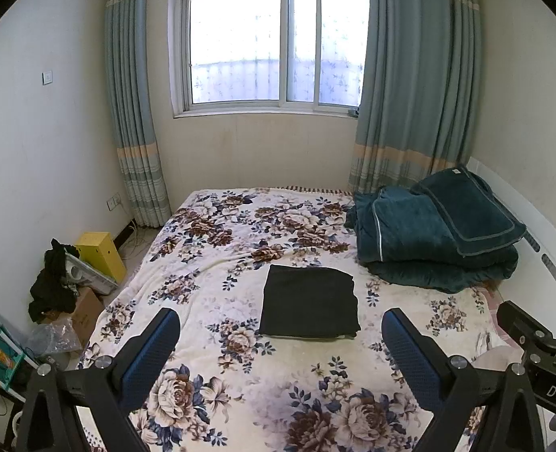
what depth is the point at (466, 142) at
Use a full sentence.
The point at (466, 142) sits 4.2 ft from the camera.

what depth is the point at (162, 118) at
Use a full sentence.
The point at (162, 118) sits 5.2 ft from the camera.

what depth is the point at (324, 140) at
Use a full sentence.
The point at (324, 140) sits 5.1 ft from the camera.

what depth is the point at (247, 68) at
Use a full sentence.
The point at (247, 68) sits 4.9 ft from the camera.

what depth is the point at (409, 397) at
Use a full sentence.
The point at (409, 397) sits 1.8 ft from the camera.

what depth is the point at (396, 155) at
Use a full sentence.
The point at (396, 155) sits 4.8 ft from the camera.

